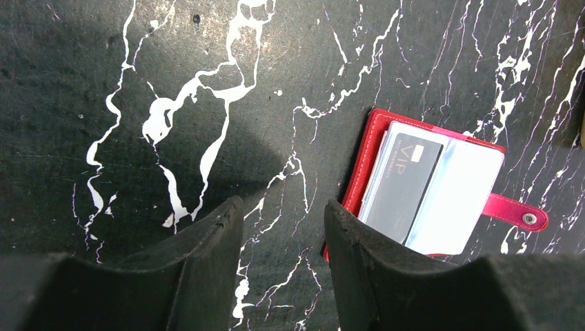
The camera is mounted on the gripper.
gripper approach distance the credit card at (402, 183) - 0.04 metres
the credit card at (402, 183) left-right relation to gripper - right
